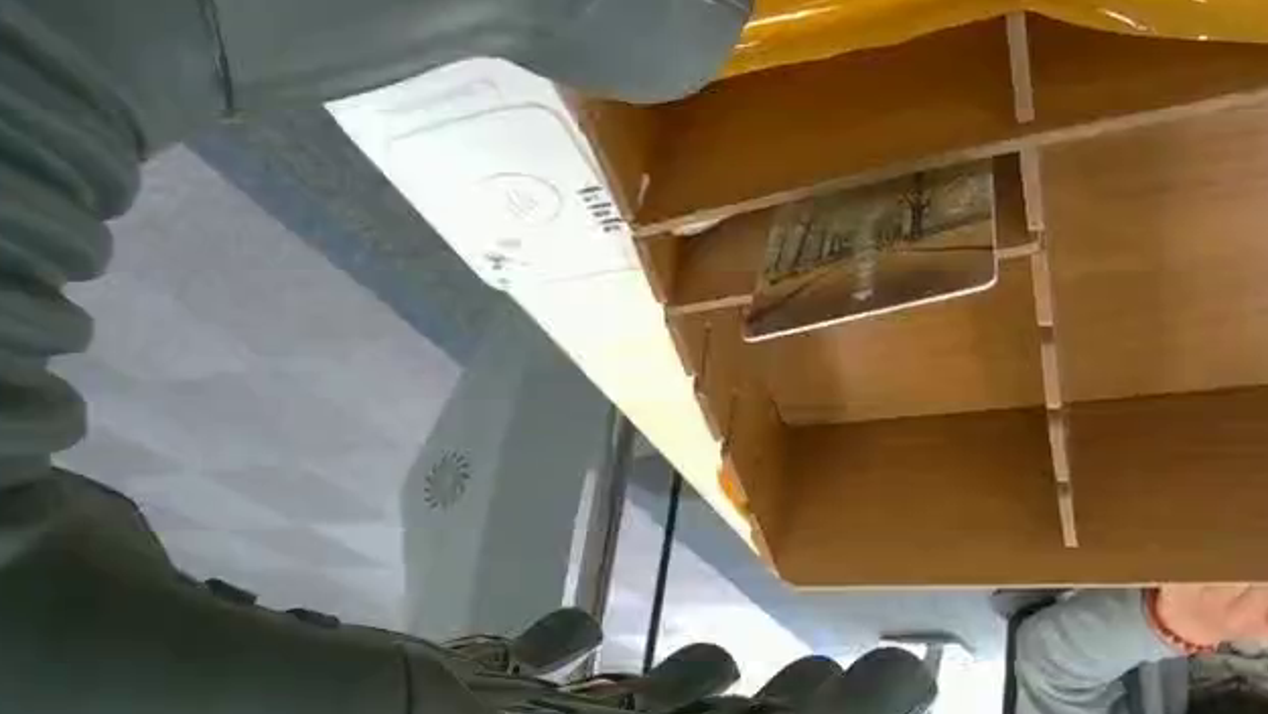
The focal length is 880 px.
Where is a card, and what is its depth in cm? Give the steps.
Position in the image: (877, 246)
Opposite edges: (759, 275), (992, 222)
Apparent span = √((992 - 759)² + (275 - 222)²) = 239 px
Physical span ≈ 5.6 cm
Depth = focal length · physical span / apparent span = 880 · 5.6 / 239 = 20.6 cm
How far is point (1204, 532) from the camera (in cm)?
26.3
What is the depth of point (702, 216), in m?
0.231
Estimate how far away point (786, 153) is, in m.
0.224
